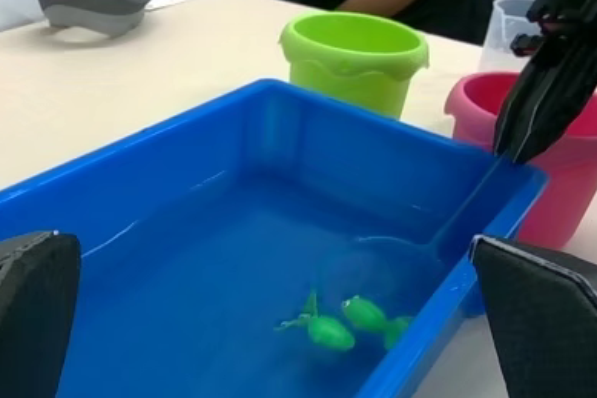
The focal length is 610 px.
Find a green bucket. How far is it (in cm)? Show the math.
Position in the image: (361, 59)
Endpoints: (283, 31), (412, 76)
Span in pixels = √((412 − 283)² + (76 − 31)²) = 137 px
Actual span ≈ 10.7 cm
Depth = focal length × actual span ÷ span in pixels = 610 × 10.7 ÷ 137 = 47.6 cm
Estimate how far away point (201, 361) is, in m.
0.289
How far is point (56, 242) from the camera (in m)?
0.091
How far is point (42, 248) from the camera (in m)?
0.085
